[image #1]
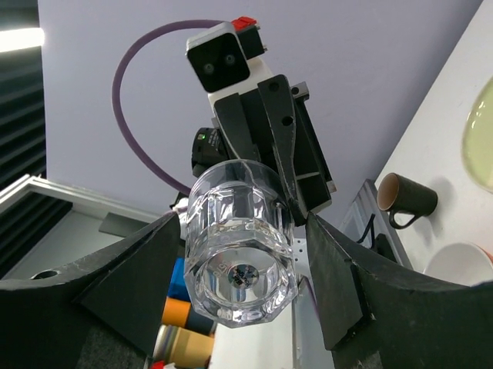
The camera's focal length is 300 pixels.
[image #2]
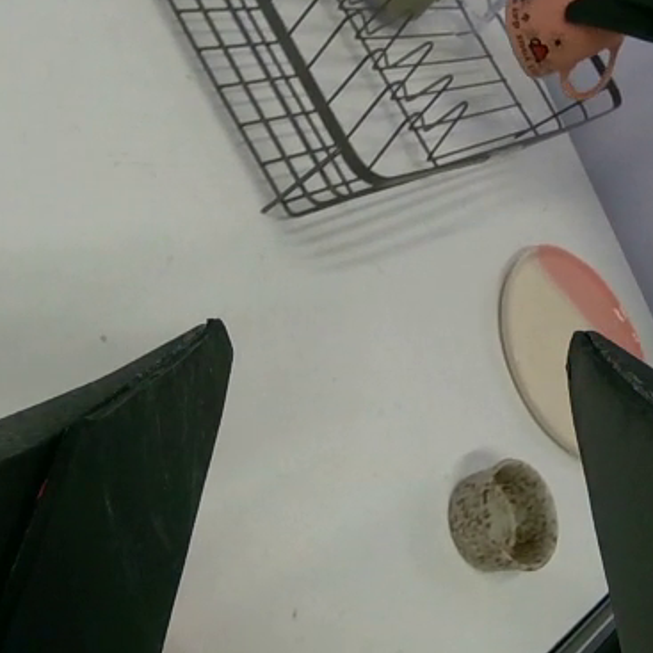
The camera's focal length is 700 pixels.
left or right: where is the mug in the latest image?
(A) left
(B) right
B
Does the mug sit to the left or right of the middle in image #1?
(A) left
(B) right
B
